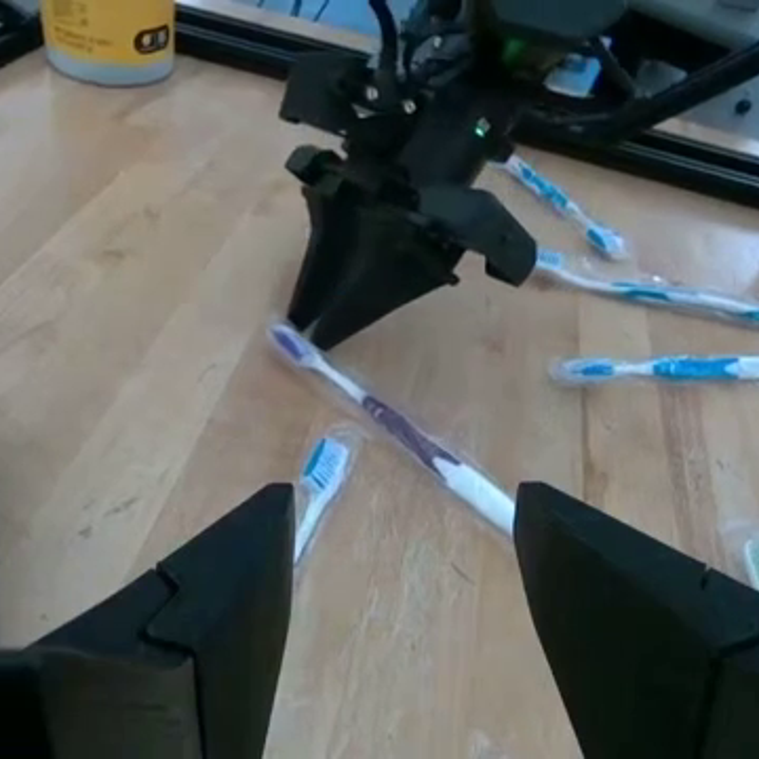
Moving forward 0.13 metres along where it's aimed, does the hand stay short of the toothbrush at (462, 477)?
yes
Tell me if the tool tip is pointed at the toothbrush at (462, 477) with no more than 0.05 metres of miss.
no
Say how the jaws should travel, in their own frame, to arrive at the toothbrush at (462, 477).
right 0.049 metres, then down 0.098 metres, then forward 0.198 metres
